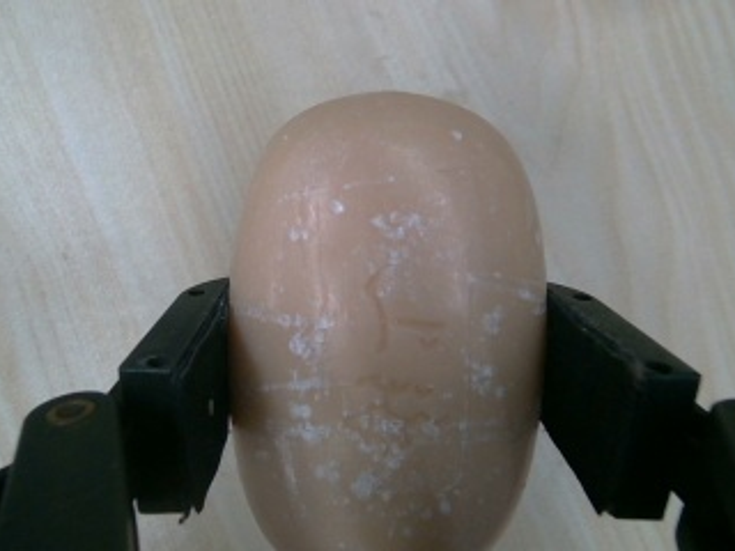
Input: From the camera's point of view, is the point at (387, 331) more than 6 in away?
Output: No.
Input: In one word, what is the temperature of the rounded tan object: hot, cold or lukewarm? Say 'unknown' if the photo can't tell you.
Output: Unknown
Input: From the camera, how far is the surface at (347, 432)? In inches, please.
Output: 2.9 in.
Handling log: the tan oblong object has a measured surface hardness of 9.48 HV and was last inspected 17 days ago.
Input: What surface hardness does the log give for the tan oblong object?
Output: The log gives its surface hardness as 9.48 HV.
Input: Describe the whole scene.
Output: A smooth, tan, rounded oblong object sits between two black gripper fingers, one on each side. Its shiny surface has whitish flecks and scuffs. Behind it is a pale surface with a wood-grain look.
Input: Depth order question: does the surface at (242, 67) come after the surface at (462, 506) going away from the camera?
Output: Yes.
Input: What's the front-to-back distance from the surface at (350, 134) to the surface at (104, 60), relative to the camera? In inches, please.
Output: 2.2 in.
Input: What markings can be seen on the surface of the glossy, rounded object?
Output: White specks and faint scuffs
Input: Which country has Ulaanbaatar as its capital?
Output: Mongolia
